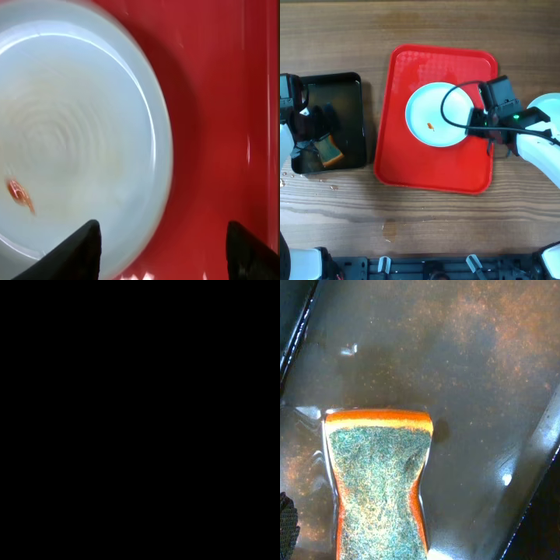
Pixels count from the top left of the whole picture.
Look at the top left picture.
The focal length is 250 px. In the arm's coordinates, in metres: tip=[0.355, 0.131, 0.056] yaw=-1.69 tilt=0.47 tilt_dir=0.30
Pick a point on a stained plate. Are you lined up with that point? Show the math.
Stained plate: pixel (49, 116)
Where the gripper would land: (183, 195)
Gap right in the picture ~ -0.086 m
Gap up in the picture ~ 0.048 m
Picture right, in the arm's axes = (cos(yaw), sin(yaw)) = (cos(-1.69), sin(-1.69)) = (-0.119, -0.993)
Picture up, in the arm's axes = (-sin(yaw), cos(yaw)) = (0.993, -0.119)
Move = gap right * picture right + gap up * picture up = -0.086 * (-0.119, -0.993) + 0.048 * (0.993, -0.119) = (0.058, 0.080) m
Target = tip + move = (0.355, 0.131) + (0.058, 0.080) = (0.413, 0.211) m
Length of the move = sqrt(0.058**2 + 0.080**2) = 0.099 m
Lined up (within 0.02 m)? 0.099 >= 0.02, so no
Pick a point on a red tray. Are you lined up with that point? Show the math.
Red tray: pixel (228, 92)
Where the gripper would land: (183, 195)
Gap right in the picture ~ 0.026 m
Gap up in the picture ~ 0.062 m
Picture right, in the arm's axes = (cos(yaw), sin(yaw)) = (cos(-1.69), sin(-1.69)) = (-0.119, -0.993)
Picture up, in the arm's axes = (-sin(yaw), cos(yaw)) = (0.993, -0.119)
Move = gap right * picture right + gap up * picture up = 0.026 * (-0.119, -0.993) + 0.062 * (0.993, -0.119) = (0.058, -0.033) m
Target = tip + move = (0.355, 0.131) + (0.058, -0.033) = (0.413, 0.098) m
Length of the move = sqrt(0.058**2 + (-0.033)**2) = 0.067 m
Lined up (within 0.02 m)? 0.067 >= 0.02, so no
